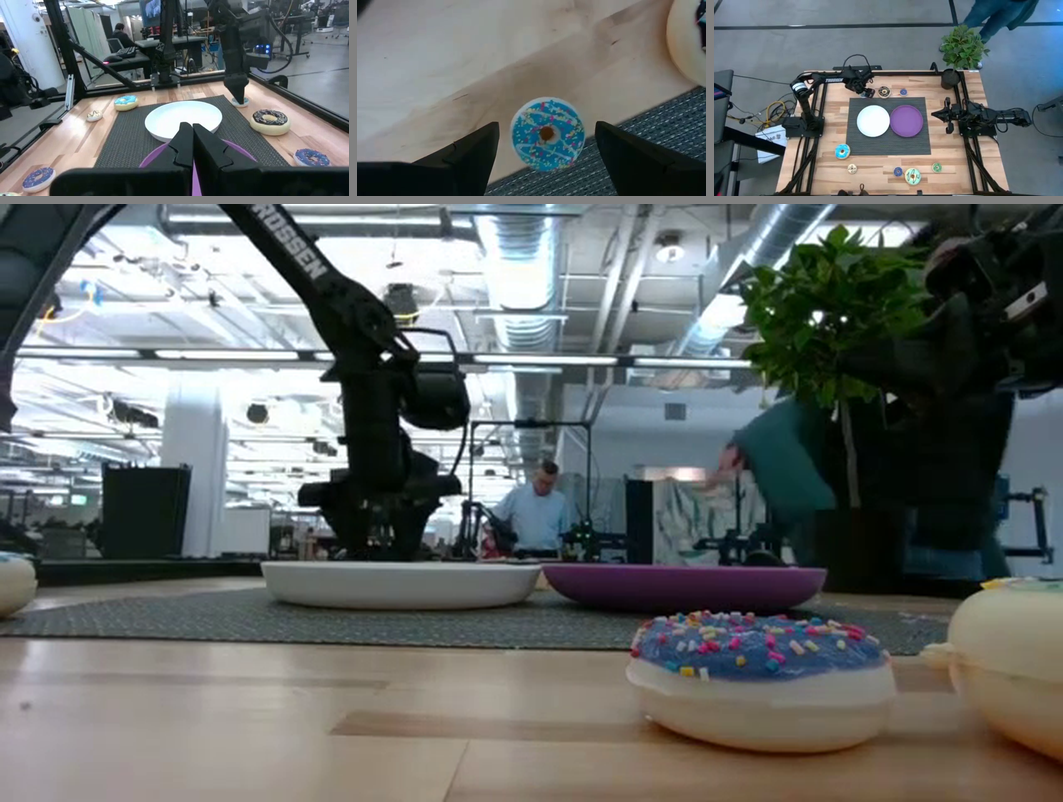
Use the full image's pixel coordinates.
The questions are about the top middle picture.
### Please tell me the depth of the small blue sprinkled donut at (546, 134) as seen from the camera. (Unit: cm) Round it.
The depth is 11 centimeters.

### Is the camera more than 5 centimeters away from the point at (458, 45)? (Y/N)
Y

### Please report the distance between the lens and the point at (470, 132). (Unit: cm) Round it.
Close to 13 centimeters.

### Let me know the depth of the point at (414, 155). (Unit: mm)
About 131 millimeters from the camera.

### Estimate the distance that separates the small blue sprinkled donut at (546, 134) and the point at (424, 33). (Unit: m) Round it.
About 0.10 meters, straight-line.

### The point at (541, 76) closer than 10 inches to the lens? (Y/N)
Y

